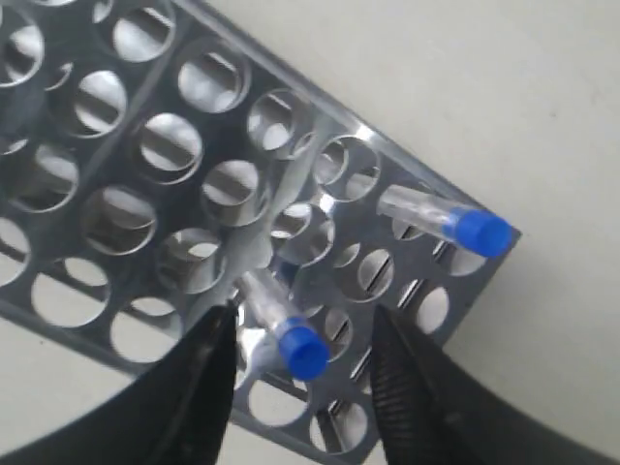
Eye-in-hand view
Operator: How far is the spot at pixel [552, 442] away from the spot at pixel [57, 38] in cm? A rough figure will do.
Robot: ~15 cm.
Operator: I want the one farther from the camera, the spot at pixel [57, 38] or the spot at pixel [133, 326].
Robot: The spot at pixel [133, 326].
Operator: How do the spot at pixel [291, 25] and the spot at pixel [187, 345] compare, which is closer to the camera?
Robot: The spot at pixel [187, 345].
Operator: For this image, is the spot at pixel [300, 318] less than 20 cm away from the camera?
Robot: Yep.
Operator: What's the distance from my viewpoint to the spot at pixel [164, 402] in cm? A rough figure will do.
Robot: ~7 cm.
